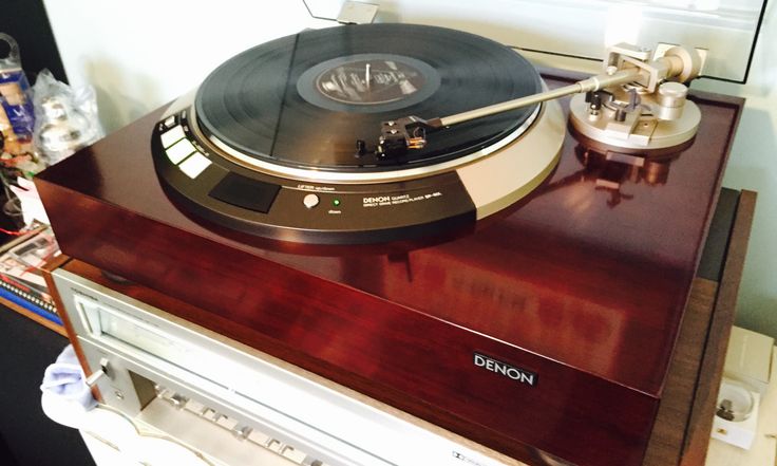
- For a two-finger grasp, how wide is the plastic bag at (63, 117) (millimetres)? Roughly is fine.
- Around 80 mm
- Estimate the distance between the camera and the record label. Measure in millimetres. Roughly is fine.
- Around 846 mm
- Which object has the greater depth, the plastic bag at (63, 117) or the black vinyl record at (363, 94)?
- The plastic bag
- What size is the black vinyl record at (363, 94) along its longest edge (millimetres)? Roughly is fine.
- Around 291 mm
